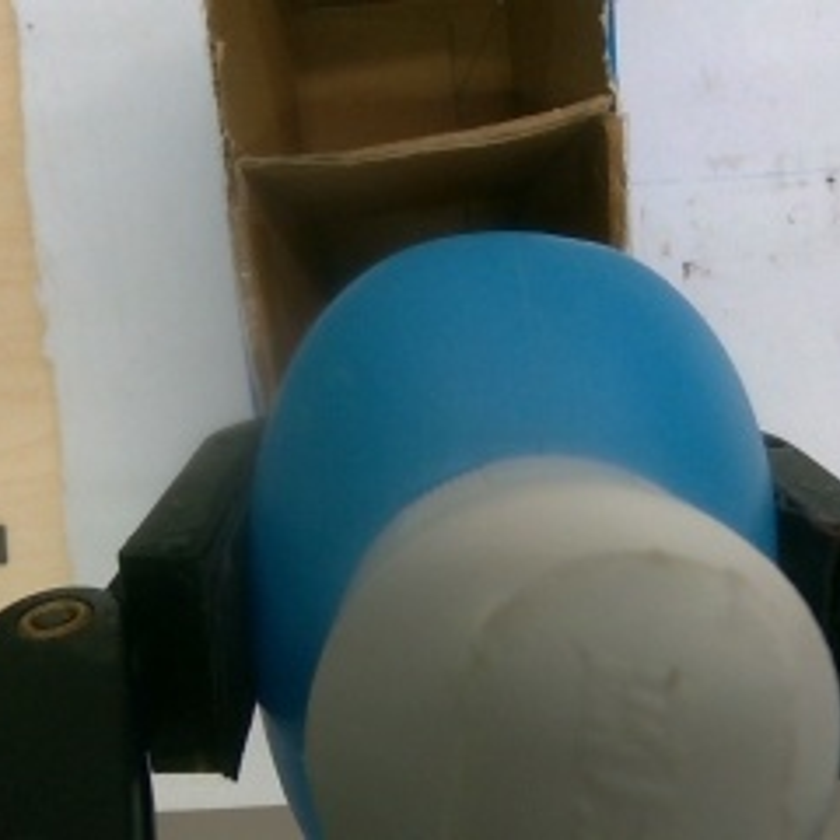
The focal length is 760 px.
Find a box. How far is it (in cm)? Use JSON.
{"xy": [418, 117], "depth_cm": 33.4}
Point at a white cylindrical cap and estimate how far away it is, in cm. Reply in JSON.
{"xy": [579, 687], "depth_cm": 5.2}
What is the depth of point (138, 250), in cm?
35.5
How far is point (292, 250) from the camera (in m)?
0.264
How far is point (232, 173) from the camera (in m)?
0.186
